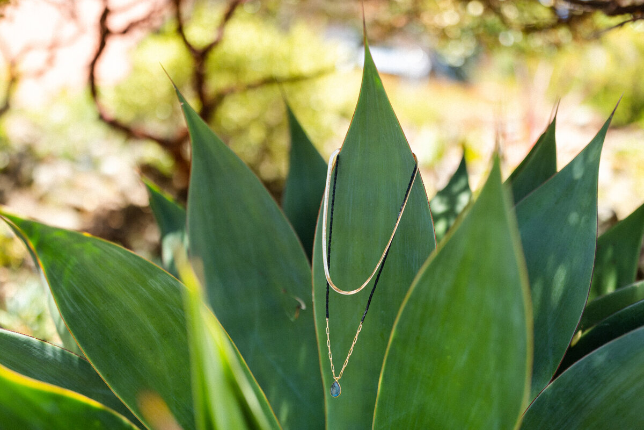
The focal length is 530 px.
Prompt: Tell me how far into the scene the green agave leaf at x=560, y=253 sits, measured from the camera. Use cm. Round it.
Response: 49 cm

